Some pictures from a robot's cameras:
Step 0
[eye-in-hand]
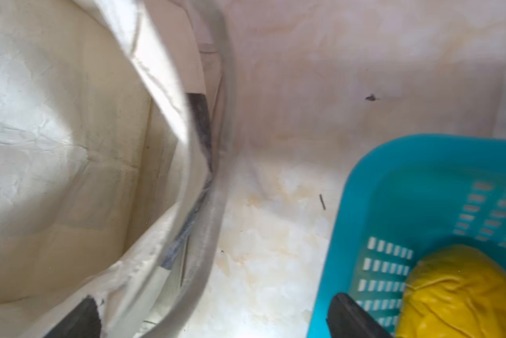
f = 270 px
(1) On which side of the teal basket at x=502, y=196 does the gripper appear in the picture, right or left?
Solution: left
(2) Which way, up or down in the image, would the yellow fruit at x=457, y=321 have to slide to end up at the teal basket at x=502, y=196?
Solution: up
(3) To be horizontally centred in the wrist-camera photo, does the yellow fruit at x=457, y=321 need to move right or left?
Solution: left
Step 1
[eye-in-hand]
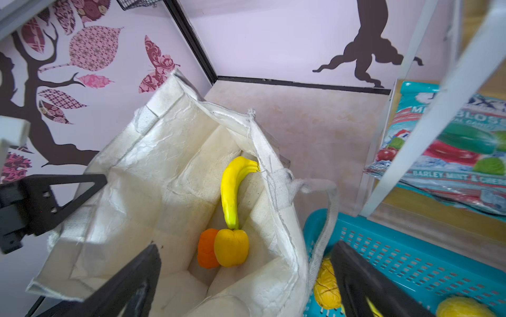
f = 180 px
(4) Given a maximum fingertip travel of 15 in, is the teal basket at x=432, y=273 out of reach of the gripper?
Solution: no
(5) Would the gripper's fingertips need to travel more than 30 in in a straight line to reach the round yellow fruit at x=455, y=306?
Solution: no
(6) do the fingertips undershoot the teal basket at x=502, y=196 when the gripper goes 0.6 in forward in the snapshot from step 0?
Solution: yes
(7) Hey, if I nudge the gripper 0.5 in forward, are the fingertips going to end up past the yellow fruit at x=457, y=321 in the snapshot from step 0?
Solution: no
